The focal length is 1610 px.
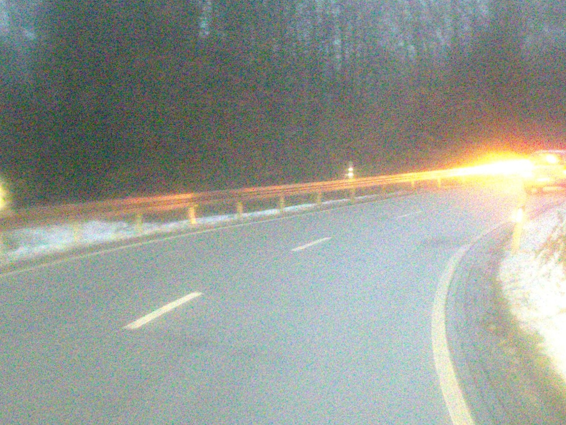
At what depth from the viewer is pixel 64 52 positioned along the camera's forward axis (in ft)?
138

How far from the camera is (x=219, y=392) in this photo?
10751 millimetres

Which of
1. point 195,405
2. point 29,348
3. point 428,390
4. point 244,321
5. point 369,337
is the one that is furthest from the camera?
point 244,321

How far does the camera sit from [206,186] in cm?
5061

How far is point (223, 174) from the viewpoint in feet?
166

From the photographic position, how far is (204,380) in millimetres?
11482

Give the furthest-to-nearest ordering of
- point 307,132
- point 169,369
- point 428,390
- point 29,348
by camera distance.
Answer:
1. point 307,132
2. point 29,348
3. point 169,369
4. point 428,390

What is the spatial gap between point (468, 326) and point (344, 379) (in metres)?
4.25

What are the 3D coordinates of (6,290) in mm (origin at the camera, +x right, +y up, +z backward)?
(-3197, -892, -18617)

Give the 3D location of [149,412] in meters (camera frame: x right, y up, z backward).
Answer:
(-0.81, -1.20, -9.77)

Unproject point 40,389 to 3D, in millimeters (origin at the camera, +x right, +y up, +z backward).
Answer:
(-1616, -1175, -10725)

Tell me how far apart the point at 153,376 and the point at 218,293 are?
6.87 meters

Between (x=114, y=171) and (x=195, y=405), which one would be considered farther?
(x=114, y=171)

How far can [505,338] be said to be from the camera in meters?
14.3

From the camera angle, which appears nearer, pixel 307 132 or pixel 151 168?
pixel 151 168

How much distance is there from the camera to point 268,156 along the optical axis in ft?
192

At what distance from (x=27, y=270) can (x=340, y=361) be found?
9.89 m

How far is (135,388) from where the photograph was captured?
10.8 m

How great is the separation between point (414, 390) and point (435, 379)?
1.37 feet

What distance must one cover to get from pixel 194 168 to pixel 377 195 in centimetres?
590

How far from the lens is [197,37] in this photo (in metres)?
48.8

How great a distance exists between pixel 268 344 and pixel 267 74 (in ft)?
148

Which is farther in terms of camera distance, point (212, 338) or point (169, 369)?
point (212, 338)
